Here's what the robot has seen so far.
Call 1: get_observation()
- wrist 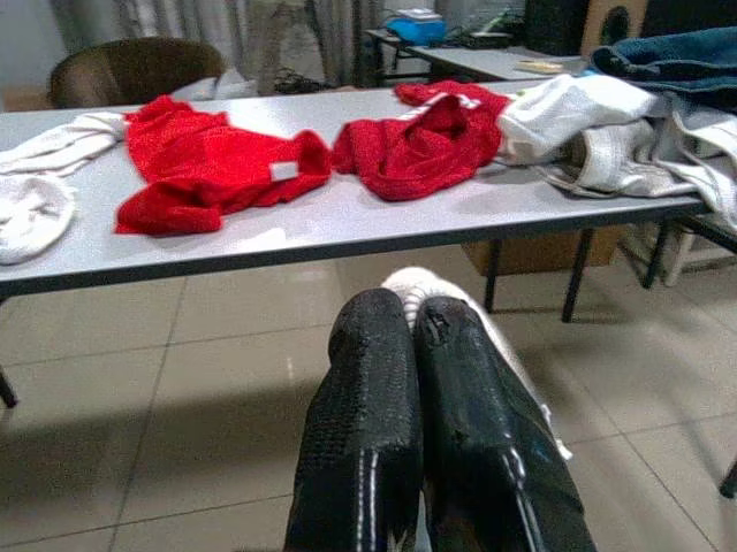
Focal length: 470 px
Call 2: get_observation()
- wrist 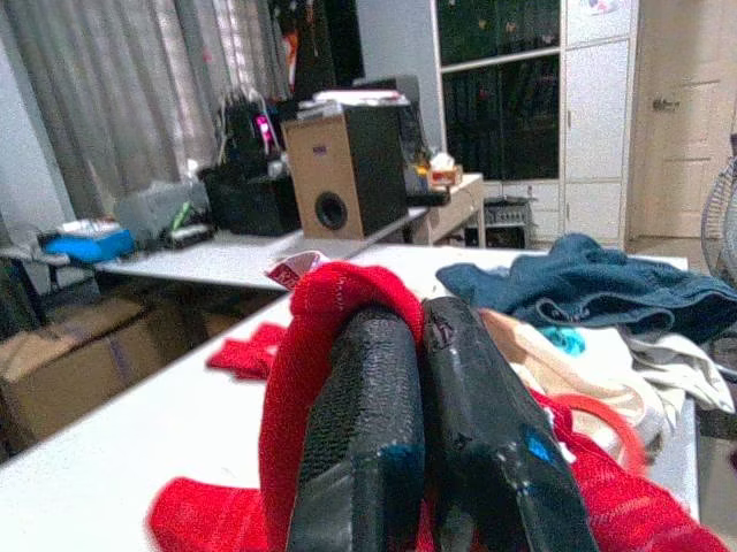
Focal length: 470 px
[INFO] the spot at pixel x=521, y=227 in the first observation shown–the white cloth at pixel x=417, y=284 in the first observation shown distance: 386 mm
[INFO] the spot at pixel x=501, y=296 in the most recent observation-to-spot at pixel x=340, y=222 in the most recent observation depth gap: 682 mm
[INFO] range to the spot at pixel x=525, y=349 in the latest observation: 482 mm
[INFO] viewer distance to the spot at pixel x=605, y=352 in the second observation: 490 mm
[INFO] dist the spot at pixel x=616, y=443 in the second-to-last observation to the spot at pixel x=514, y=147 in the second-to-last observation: 862 mm
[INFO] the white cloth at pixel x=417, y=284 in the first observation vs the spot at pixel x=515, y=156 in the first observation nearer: The white cloth at pixel x=417, y=284 in the first observation
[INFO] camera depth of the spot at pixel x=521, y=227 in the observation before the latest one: 454 mm
